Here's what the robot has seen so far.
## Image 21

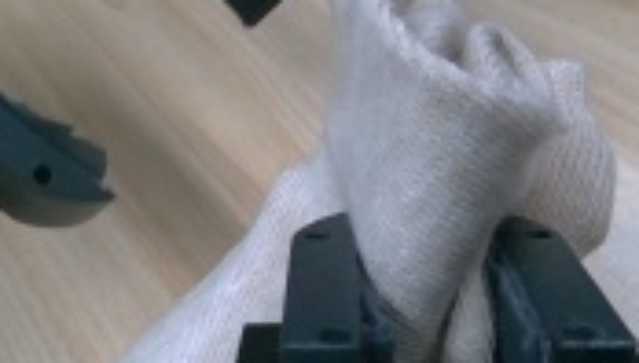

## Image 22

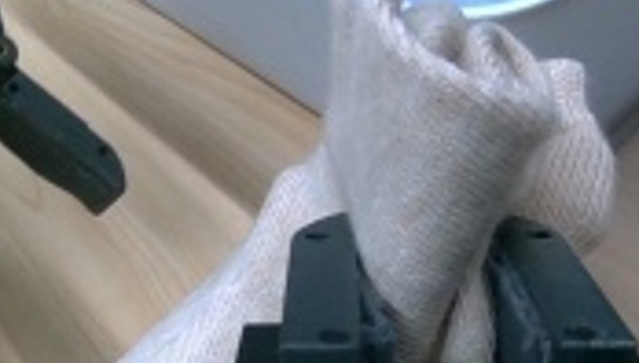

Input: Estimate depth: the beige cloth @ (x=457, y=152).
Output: 7.9 cm
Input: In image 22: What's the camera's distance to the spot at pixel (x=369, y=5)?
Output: 8.6 cm
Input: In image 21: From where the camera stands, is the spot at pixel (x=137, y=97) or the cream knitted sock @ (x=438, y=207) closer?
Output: the cream knitted sock @ (x=438, y=207)
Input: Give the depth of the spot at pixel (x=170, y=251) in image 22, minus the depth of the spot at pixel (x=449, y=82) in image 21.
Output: 19.3 cm
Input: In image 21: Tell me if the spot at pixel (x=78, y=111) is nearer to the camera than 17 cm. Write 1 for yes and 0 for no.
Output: 0
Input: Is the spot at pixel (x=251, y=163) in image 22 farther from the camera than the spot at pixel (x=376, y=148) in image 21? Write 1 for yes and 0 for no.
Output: 1
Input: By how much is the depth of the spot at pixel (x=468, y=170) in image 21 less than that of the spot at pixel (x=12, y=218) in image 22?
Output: 21.8 cm
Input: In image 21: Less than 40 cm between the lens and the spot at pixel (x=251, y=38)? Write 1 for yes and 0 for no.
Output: 1
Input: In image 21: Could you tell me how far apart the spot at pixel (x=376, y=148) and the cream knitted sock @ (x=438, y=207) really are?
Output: 1.0 cm
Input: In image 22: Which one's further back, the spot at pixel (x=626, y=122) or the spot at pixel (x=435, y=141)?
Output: the spot at pixel (x=626, y=122)
